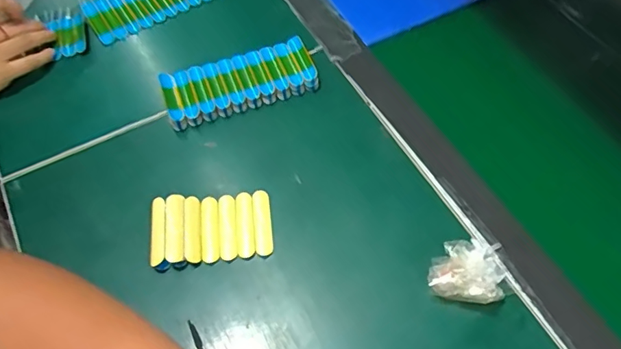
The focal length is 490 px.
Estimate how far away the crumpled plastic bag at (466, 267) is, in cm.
39.9
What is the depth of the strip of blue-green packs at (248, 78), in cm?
50.8
